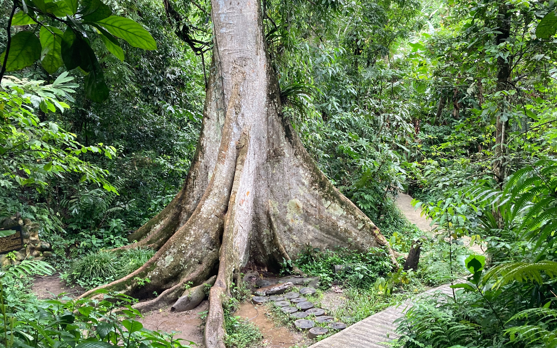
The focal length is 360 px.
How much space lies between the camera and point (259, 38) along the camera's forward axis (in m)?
6.29

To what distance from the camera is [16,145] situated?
294cm

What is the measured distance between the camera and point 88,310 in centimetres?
170

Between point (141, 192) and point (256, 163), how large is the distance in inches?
149

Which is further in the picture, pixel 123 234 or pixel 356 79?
pixel 356 79

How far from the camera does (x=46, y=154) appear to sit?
12.7 feet

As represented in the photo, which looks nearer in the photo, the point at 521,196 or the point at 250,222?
the point at 521,196

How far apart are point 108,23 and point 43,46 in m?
0.24

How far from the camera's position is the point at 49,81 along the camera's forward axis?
24.0ft

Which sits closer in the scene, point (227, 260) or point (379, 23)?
point (227, 260)

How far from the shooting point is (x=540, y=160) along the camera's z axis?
7.55 ft

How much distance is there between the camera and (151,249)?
6.43 meters

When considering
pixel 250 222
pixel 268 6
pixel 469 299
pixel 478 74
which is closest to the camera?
pixel 469 299

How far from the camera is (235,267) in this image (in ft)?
18.0

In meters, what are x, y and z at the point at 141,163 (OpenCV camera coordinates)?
(-3.22, -0.25, 8.52)

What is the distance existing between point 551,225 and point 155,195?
8374 mm

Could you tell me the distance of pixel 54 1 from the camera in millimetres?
1225

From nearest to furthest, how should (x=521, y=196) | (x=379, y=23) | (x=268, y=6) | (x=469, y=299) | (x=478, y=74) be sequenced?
(x=521, y=196), (x=469, y=299), (x=478, y=74), (x=268, y=6), (x=379, y=23)

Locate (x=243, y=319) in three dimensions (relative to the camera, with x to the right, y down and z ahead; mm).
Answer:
(-450, 1885, 4723)

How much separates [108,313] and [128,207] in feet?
13.8

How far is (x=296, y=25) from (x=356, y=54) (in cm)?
427

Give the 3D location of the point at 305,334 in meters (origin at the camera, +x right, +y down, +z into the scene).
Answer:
(0.33, 1.93, 4.37)

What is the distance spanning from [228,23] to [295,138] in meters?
2.29
